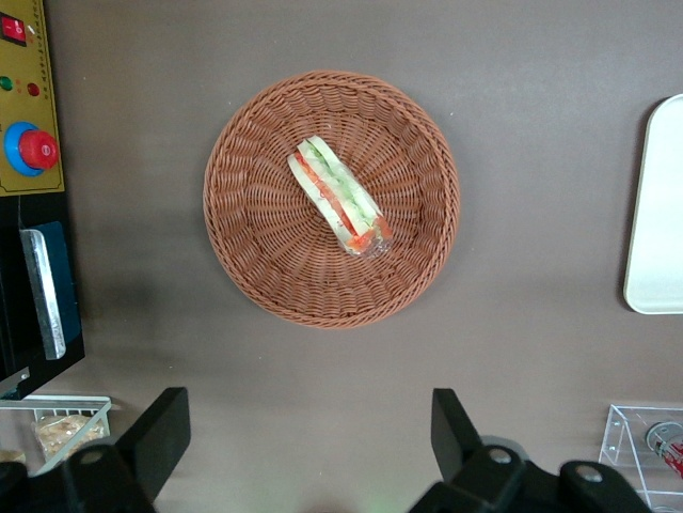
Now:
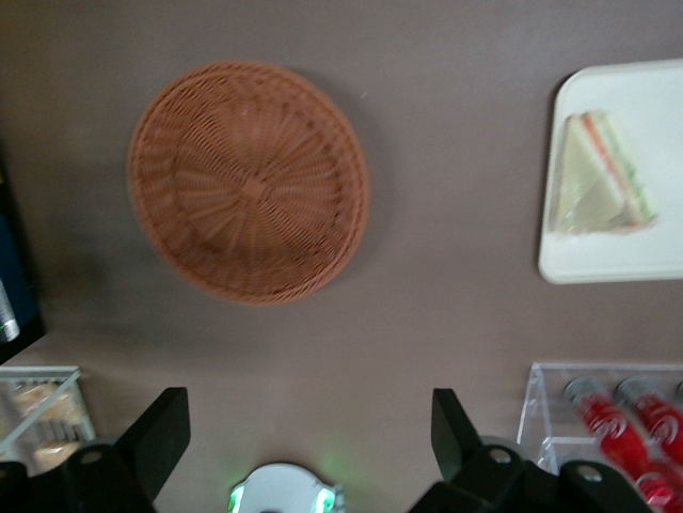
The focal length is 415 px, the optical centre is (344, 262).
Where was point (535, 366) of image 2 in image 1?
[613, 406]
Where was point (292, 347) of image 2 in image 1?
[351, 381]
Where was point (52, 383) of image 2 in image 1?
[80, 415]
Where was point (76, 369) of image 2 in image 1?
[107, 400]
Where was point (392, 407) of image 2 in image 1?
hidden
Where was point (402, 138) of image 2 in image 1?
[488, 158]
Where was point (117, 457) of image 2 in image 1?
on the gripper
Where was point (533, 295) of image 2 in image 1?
[614, 328]
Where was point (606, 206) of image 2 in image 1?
out of view
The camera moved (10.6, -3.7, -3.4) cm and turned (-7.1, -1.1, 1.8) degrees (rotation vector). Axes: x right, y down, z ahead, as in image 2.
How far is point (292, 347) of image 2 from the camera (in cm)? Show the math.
Same point in image 1: (351, 381)
Lens distortion: small
With the camera's turn undone = (351, 381) rotated by (7.1, 1.1, -1.8) degrees = (362, 327)
Disparity in x = 362 - 292 = 70 px
Pixels from centre = 362 - 344 = 18 px
Depth = (focal length · move right - pixels from centre · move ahead) / disparity = (415 · 10.6 - 18 · (-3.4)) / 70 = (4399 - (-61.2)) / 70 = 4460.2 / 70 = 63.7 cm
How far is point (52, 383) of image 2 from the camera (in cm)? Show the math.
Same point in image 1: (80, 415)
Lens distortion: small
With the camera's turn undone = (80, 415) rotated by (7.1, 1.1, -1.8) degrees = (105, 365)
Disparity in x = 105 - 52 = 53 px
Pixels from centre = 105 - 344 = -239 px
Depth = (focal length · move right - pixels from centre · move ahead) / disparity = (415 · 10.6 - (-239) · (-3.4)) / 53 = (4399 - 812.6) / 53 = 3586.4 / 53 = 67.7 cm
